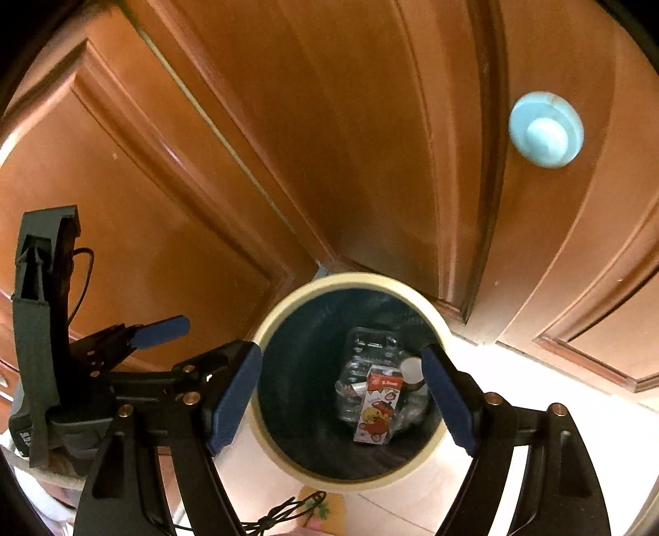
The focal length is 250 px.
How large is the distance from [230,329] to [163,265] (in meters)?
0.195

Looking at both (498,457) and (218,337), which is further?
(218,337)

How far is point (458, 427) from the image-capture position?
0.075m

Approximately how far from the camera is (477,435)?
0.063 metres

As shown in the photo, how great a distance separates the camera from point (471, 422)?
67mm

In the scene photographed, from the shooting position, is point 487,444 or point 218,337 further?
point 218,337

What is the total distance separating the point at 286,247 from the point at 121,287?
11.73 inches

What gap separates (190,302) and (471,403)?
1.321ft

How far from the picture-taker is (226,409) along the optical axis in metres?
0.075

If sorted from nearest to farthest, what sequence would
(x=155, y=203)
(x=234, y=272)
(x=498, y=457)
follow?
(x=498, y=457), (x=155, y=203), (x=234, y=272)

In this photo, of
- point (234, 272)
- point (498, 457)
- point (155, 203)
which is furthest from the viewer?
point (234, 272)

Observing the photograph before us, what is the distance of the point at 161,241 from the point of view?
0.970ft

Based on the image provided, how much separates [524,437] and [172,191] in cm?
38.9

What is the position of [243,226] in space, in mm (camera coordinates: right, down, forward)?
(-142, -86, 395)

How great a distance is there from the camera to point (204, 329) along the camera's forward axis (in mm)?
412

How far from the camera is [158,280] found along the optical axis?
0.312 m

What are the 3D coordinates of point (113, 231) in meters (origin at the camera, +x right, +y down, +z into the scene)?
(-0.268, -0.061, 0.231)

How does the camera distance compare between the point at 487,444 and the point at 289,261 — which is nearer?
the point at 487,444

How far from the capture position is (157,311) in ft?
1.069

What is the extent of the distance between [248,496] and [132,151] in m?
0.649

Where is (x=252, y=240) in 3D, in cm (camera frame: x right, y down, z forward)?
(-13.4, -6.7, 42.1)

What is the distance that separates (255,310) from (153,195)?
0.293 metres

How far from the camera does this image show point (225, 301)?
16.85 inches
